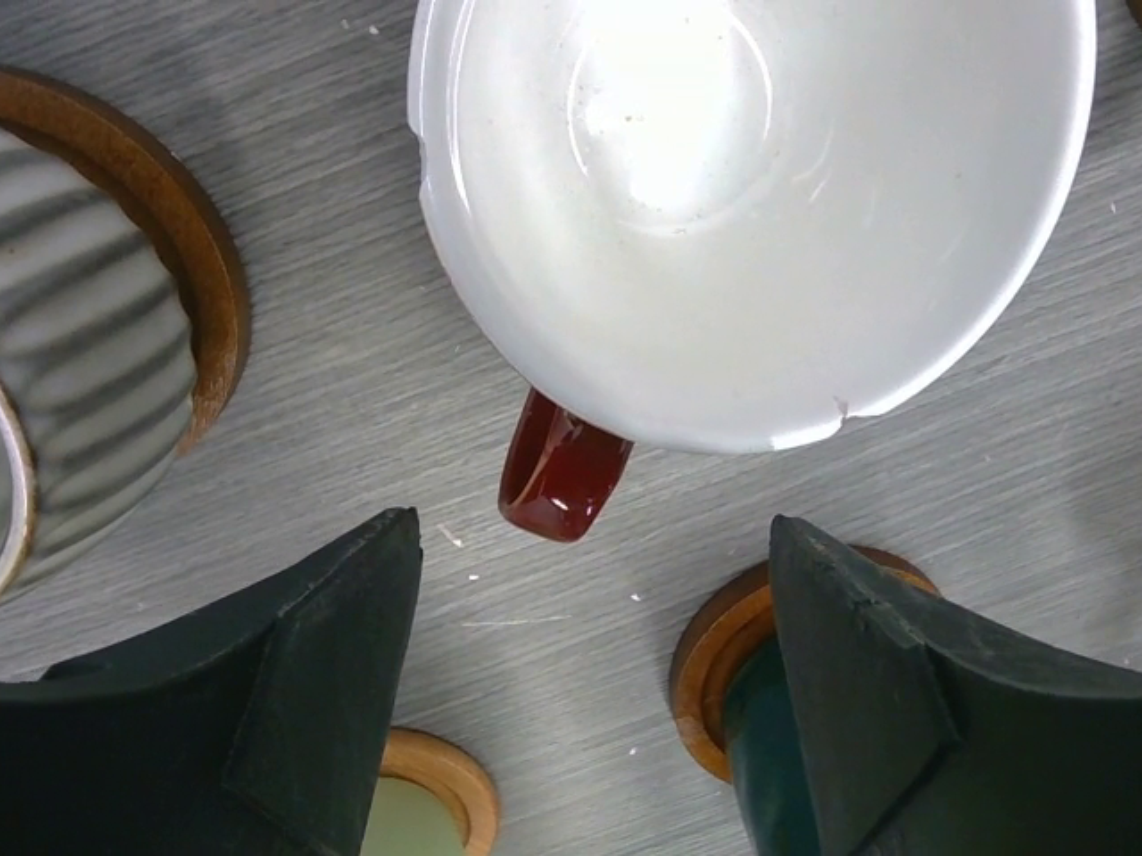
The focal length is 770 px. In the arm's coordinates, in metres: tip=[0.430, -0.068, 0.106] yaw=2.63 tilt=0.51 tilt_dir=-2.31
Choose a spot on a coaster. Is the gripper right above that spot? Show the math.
Coaster: pixel (2, 97)
Spot straight below the gripper: (588, 513)
Gap right in the image ≈ -0.124 m
Gap up in the image ≈ 0.078 m
Image right, in the arm's axes = (cos(yaw), sin(yaw)) = (cos(2.63), sin(2.63)) = (-0.872, 0.490)
Image up, in the arm's axes = (-sin(yaw), cos(yaw)) = (-0.490, -0.872)
Move = gap right · image right + gap up · image up = -0.124 · (-0.872, 0.490) + 0.078 · (-0.490, -0.872) = (0.070, -0.129) m
Target = tip + move = (0.430, -0.068) + (0.070, -0.129) = (0.500, -0.197) m
Distance to move = √(0.070² + (-0.129)²) = 0.147 m
Lined up (within 0.02 m)? 0.147 ≥ 0.02, so no
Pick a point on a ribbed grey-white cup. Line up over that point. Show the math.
Ribbed grey-white cup: pixel (18, 325)
Spot straight below the gripper: (588, 513)
Gap right in the image ≈ -0.096 m
Gap up in the image ≈ 0.041 m
Image right, in the arm's axes = (cos(yaw), sin(yaw)) = (cos(2.63), sin(2.63)) = (-0.872, 0.490)
Image up, in the arm's axes = (-sin(yaw), cos(yaw)) = (-0.490, -0.872)
Move = gap right · image right + gap up · image up = -0.096 · (-0.872, 0.490) + 0.041 · (-0.490, -0.872) = (0.064, -0.083) m
Target = tip + move = (0.430, -0.068) + (0.064, -0.083) = (0.494, -0.151) m
Distance to move = √(0.064² + (-0.083)²) = 0.105 m
Lined up before moving (within 0.02 m)? 0.105 ≥ 0.02, so no
